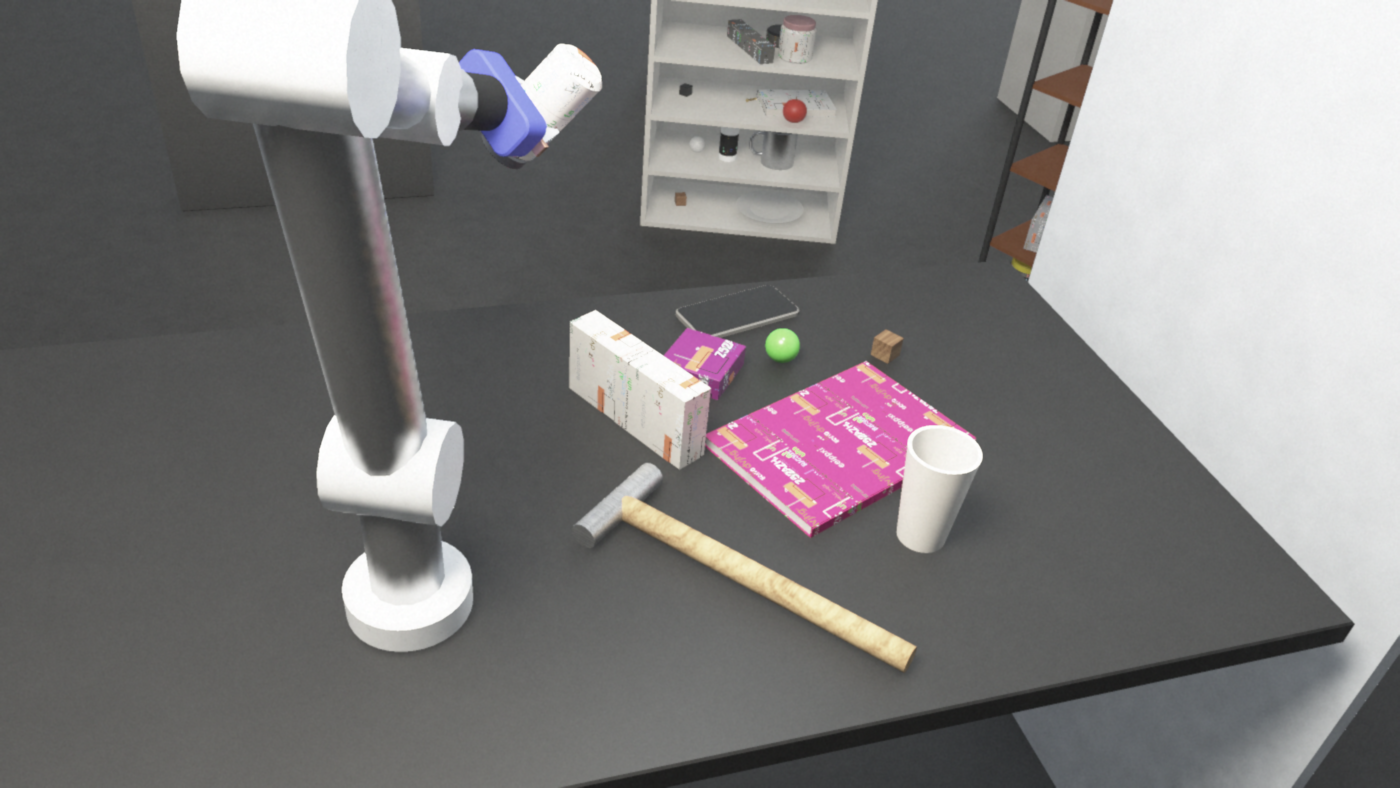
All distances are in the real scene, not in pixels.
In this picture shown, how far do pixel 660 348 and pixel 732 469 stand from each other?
0.22m

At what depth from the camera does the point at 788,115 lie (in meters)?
2.74

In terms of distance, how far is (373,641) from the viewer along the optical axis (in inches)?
35.80

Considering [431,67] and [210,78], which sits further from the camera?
[431,67]

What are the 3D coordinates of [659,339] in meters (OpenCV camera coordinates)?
(-0.048, -0.065, 1.307)

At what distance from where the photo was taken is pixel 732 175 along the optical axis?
284.8 cm

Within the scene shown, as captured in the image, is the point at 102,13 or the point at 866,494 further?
the point at 102,13

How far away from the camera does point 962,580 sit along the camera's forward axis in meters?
1.03

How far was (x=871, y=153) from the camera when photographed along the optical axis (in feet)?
11.18

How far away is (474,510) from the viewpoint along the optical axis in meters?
1.05

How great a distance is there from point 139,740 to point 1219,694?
3.743 feet

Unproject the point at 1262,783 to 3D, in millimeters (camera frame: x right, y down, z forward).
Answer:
(638, 442, 1242)

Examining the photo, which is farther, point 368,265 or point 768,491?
point 768,491

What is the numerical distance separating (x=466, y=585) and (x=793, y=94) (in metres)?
2.20

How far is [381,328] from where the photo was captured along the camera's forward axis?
718 millimetres

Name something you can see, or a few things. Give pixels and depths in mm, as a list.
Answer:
- cup (934,487): 996 mm
- hammer (734,566): 993 mm

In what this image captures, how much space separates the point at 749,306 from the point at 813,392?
188 millimetres

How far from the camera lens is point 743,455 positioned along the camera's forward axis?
113.0 centimetres
